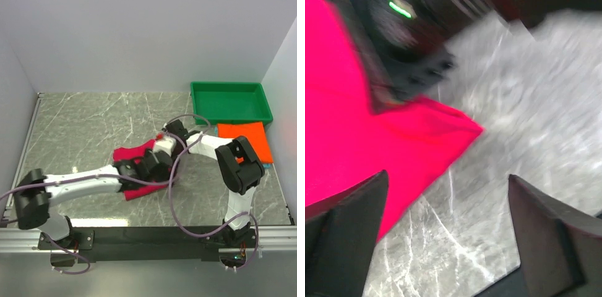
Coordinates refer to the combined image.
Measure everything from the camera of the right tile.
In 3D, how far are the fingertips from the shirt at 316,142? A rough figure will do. Around 17 cm
